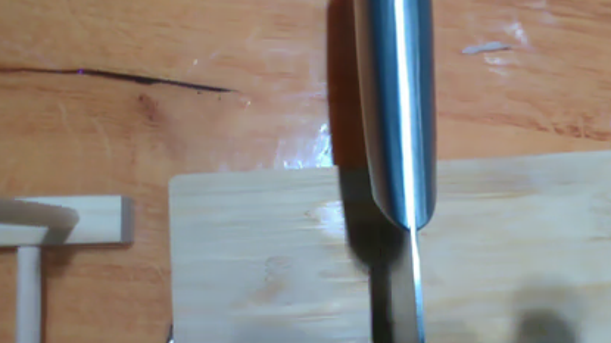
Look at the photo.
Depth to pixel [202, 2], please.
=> 12 in
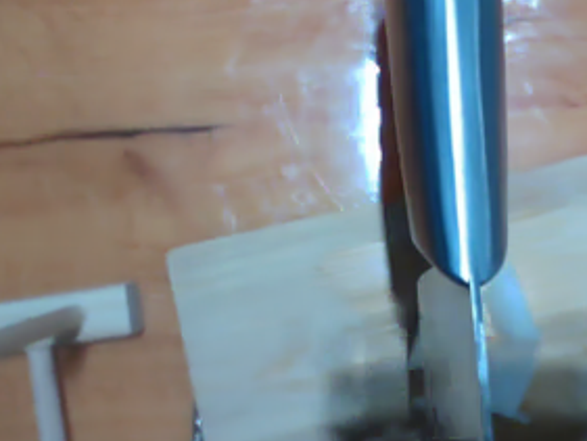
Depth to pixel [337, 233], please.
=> 14 in
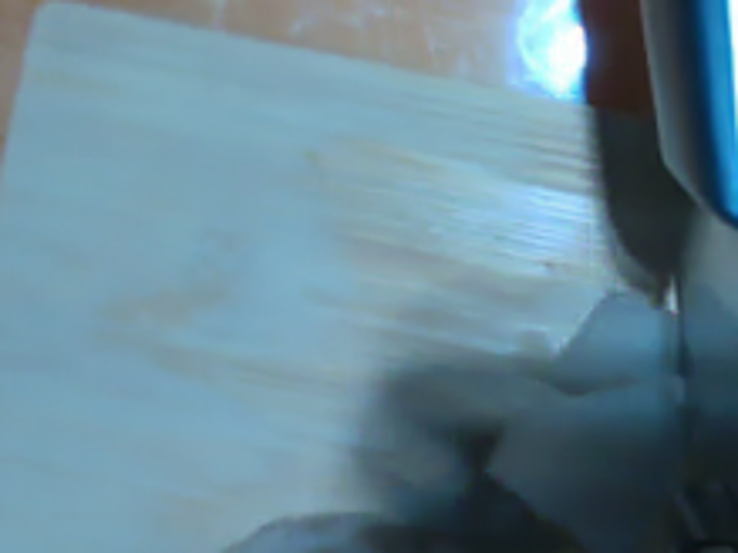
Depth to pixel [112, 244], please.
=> 11 in
